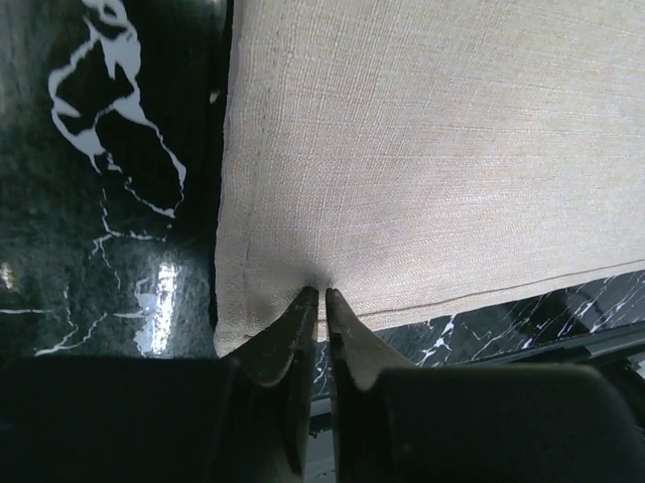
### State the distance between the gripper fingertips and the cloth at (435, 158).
about 6.5 centimeters

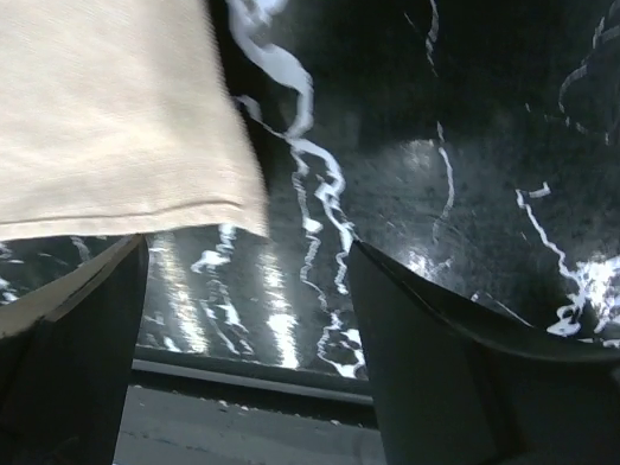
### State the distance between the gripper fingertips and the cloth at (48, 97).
about 11.6 centimeters

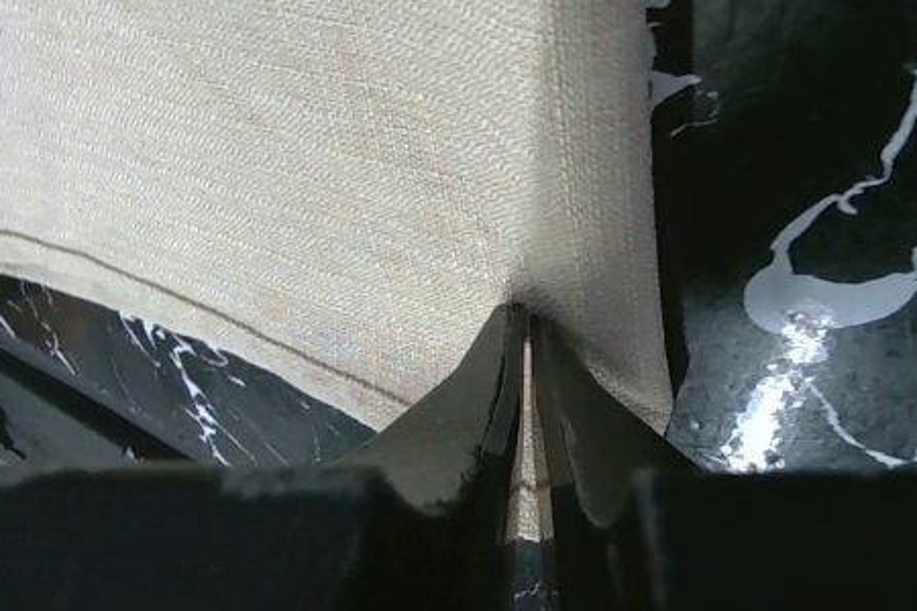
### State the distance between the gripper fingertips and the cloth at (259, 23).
about 7.2 centimeters

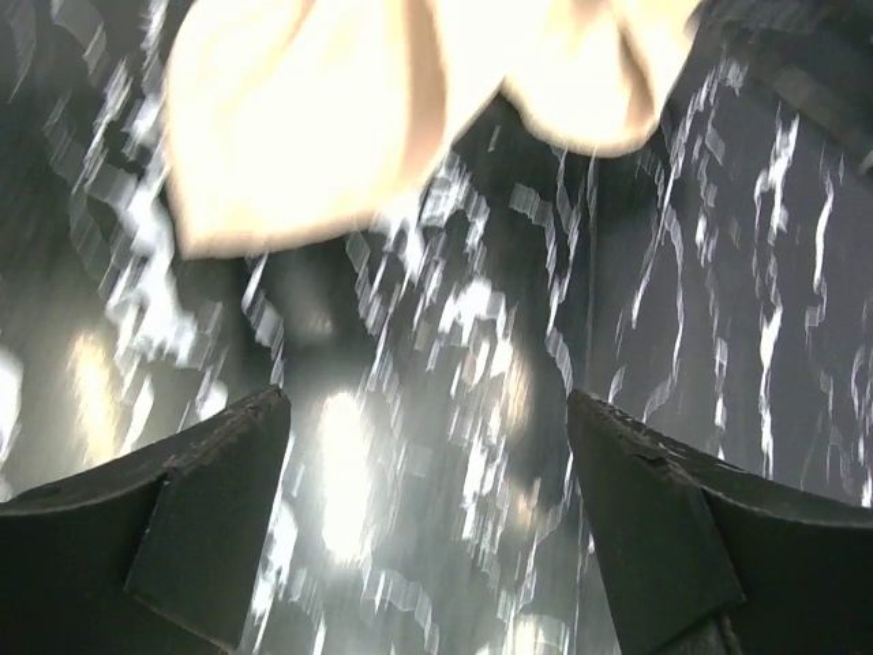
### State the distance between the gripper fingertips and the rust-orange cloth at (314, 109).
about 12.3 centimeters

